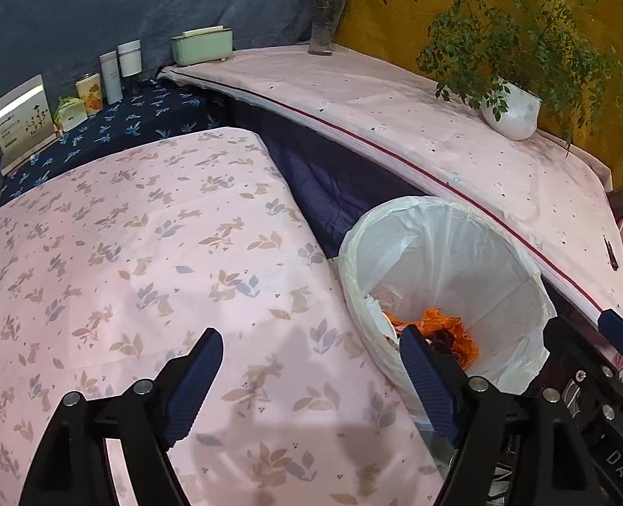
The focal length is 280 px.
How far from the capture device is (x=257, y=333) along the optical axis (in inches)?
8.43

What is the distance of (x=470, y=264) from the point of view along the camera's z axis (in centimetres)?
35.4

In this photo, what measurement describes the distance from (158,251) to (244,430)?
19.3 centimetres

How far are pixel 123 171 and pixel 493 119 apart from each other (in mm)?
786

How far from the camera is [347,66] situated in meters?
0.747

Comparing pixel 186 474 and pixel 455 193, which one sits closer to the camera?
pixel 186 474

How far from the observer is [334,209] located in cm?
74.9

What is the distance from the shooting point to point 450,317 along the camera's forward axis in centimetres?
37.8

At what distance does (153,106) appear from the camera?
62.3cm

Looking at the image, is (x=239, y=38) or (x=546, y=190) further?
(x=239, y=38)

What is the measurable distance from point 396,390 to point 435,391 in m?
0.132

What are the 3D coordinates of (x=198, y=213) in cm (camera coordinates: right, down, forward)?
(-12.9, -4.5, 29.8)

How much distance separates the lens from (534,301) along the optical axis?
24.9cm

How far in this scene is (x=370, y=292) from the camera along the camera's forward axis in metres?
0.422

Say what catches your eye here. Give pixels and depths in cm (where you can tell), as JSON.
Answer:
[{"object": "bin", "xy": [445, 249], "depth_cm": 36.7}, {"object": "pink leaf-print cloth", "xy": [127, 276], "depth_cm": 23.3}, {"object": "card", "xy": [23, 118]}]

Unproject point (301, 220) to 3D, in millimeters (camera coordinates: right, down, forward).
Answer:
(-11, -37, 311)

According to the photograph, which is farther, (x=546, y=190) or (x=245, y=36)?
(x=245, y=36)

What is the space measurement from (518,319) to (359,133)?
0.348 m
